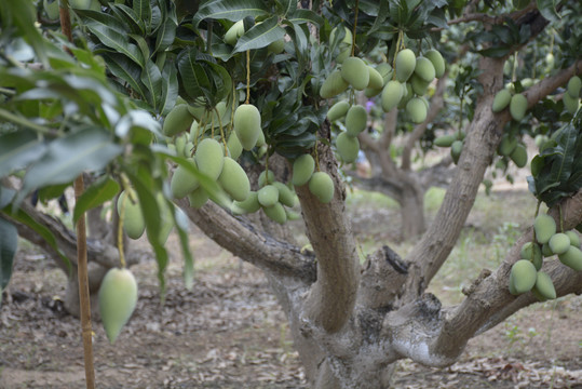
**Question:** the depth at the mango leaf at (70, 159) (feet)? Round it. Tell me briefly.
**Answer:** 4 ft or so.

**Question:** distance between the mango leaf at (70, 159) and the unripe mango fruit at (117, 300) (feet)? Round it. Answer in a sentence.
**Answer:** It's about 1 ft.

**Question:** Compute the depth of the unripe mango fruit at (117, 300) in camera coordinates. Use feet. Round it. Tell me briefly.
**Answer:** Maybe 5 ft.

**Question:** How much distance separates the camera from pixel (170, 83) (feet)? Round it. Tell me briefly.
**Answer:** Roughly 7 ft from the viewpoint.

**Question:** distance between pixel (285, 11) and pixel (170, 83) (feet)? Round it. Tell me briefly.
**Answer:** Straight line: 1 ft.

**Question:** Let me know the depth of pixel (241, 2). Use feet. Round it. Tell me briefly.
**Answer:** Depth: 7 ft.

**Question:** At what distance from the camera does pixel (285, 11) appear (feet)? Round it. Tell me briefly.
**Answer:** Roughly 7 ft from the viewpoint.

**Question:** How far into the scene is pixel (119, 22), counting from the camera (feet)? Round it. Answer in a sentence.
**Answer:** I'd say 7 ft.

